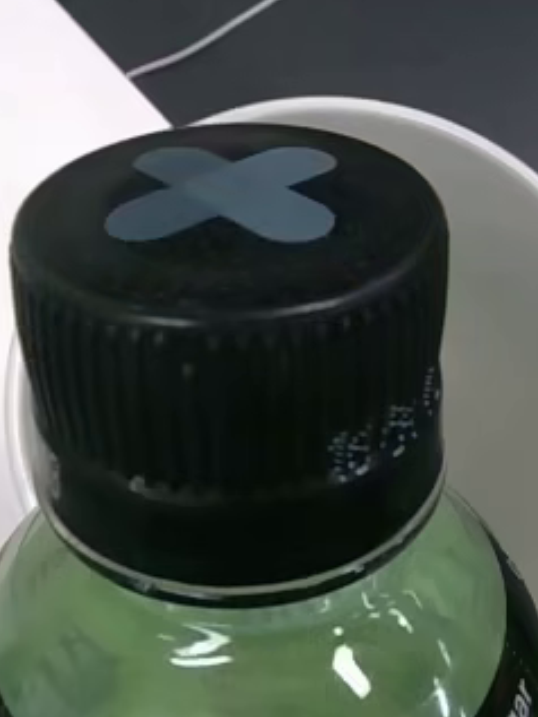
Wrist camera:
The estimated depth of the spot at pixel (x=536, y=87) from the camera is 4.6 feet.
The estimated depth of the spot at pixel (x=111, y=12) from the camera is 4.8 feet.
The estimated depth of the spot at pixel (x=514, y=132) from the camera is 4.5 feet.
The estimated depth of the spot at pixel (x=478, y=109) from the camera is 4.5 feet.
The estimated depth of the spot at pixel (x=288, y=91) from the camera is 4.6 feet.
The estimated depth of the spot at pixel (x=193, y=100) from the camera is 4.6 feet.
The spot at pixel (x=322, y=102) appears at a camera distance of 1.0 feet.
